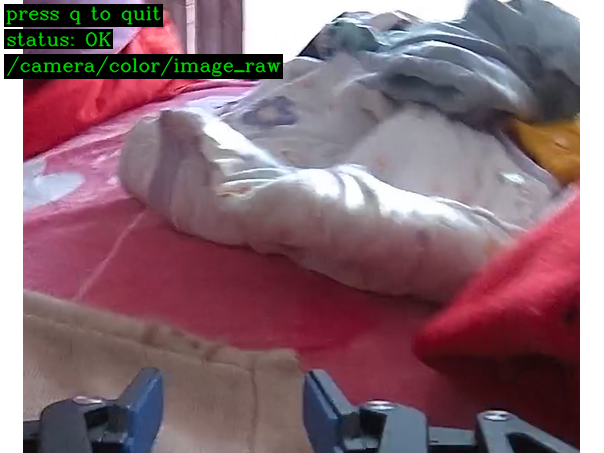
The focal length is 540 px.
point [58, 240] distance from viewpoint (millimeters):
326
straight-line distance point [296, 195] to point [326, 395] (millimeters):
143
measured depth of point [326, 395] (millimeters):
111
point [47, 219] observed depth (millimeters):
352
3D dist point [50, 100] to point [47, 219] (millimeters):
268
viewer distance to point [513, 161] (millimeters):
311
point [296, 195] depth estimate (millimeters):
245
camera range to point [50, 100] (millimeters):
554
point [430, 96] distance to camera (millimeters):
356
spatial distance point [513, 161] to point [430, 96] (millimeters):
78
